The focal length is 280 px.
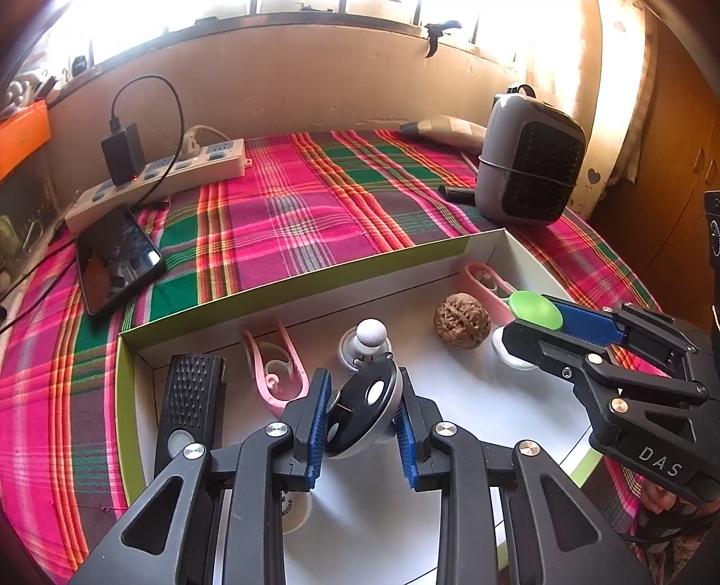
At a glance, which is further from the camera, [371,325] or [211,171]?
[211,171]

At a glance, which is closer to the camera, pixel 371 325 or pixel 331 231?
pixel 371 325

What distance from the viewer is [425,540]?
0.281 feet

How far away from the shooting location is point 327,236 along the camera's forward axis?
0.662ft

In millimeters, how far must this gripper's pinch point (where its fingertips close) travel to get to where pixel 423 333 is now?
47

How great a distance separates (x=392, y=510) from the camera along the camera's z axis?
94mm

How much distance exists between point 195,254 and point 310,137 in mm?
283

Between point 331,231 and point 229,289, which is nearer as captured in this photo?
point 229,289

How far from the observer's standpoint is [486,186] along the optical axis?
219 millimetres

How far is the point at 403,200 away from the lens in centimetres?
24.8

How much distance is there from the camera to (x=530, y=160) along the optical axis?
185 millimetres

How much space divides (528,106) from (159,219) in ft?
1.137

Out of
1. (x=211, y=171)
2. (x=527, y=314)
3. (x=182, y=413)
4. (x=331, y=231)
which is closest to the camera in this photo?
(x=182, y=413)

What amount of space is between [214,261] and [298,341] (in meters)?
0.091

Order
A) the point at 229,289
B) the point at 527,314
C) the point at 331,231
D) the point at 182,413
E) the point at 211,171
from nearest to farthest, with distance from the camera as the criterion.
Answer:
the point at 182,413, the point at 527,314, the point at 229,289, the point at 331,231, the point at 211,171

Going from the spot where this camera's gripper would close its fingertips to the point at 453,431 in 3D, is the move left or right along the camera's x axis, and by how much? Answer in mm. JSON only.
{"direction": "right", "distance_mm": 30}

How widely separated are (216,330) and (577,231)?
1.355 ft

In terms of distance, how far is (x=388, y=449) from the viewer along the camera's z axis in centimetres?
11.2

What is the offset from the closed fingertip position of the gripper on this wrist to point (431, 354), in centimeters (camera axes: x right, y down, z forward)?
(3.9, -0.8, 1.5)

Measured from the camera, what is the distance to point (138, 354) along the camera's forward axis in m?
0.106

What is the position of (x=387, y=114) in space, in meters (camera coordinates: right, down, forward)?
(0.051, -0.353, 0.420)

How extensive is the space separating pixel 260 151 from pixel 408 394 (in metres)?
0.356

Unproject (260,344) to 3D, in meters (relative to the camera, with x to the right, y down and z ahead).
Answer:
(-0.047, 0.018, 0.125)

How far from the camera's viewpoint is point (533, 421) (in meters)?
0.123

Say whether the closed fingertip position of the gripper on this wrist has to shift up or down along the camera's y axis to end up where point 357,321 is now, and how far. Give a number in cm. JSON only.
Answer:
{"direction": "up", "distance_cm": 2.6}

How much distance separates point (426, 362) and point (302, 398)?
0.072 metres

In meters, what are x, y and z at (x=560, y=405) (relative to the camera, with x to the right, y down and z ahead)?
(0.122, 0.061, 0.129)
